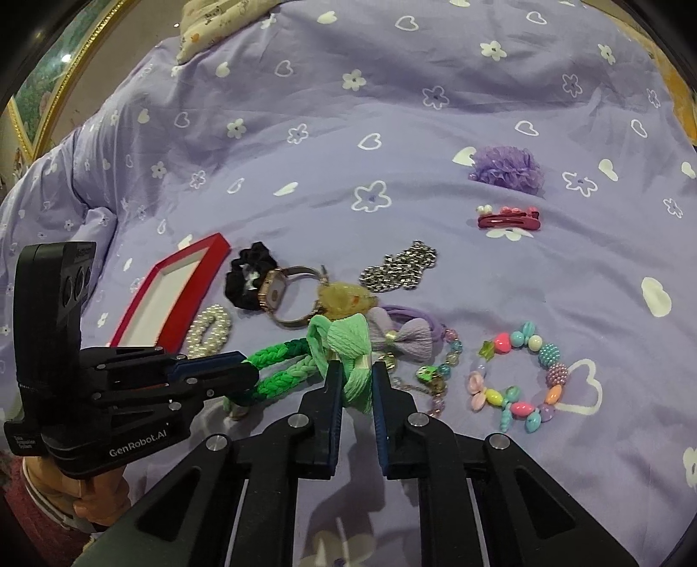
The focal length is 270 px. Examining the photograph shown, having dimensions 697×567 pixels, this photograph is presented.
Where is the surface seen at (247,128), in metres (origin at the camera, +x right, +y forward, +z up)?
(-0.209, 0.419, 0.335)

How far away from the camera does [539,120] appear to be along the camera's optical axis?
10.58 inches

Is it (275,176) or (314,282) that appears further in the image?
(275,176)

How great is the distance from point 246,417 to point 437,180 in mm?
281

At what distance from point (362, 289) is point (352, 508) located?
0.452 ft

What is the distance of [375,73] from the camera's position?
32.8 cm

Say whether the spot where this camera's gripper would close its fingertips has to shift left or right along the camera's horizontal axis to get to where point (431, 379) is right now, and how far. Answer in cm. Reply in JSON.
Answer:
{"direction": "right", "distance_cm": 4.4}

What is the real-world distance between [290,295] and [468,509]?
0.22m

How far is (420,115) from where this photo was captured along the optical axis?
13.20 inches

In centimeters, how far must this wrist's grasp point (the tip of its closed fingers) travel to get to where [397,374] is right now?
4.2

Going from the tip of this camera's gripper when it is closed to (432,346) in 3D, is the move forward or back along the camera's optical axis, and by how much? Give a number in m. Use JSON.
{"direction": "forward", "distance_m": 0.035}

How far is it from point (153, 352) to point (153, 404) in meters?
0.07

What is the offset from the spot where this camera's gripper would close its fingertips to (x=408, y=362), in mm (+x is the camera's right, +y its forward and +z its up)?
(33, 34, -3)

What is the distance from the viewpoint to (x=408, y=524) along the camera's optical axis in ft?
0.32

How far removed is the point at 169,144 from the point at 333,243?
0.52m

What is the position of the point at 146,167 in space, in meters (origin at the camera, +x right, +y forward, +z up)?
(-0.512, 0.453, 0.327)

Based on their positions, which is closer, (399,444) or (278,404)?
(399,444)

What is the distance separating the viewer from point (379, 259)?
22.6cm

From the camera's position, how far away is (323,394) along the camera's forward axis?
0.305ft

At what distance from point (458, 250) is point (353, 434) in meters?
0.16

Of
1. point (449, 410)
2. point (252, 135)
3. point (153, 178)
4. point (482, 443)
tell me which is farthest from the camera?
point (153, 178)

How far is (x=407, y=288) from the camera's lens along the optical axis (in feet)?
0.66

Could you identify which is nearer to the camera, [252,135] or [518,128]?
[518,128]

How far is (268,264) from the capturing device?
0.25 meters

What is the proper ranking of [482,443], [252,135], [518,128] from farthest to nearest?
[252,135] > [518,128] > [482,443]

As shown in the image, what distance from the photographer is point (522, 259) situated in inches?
6.86

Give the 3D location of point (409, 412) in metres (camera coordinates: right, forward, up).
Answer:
(0.018, 0.082, -0.037)
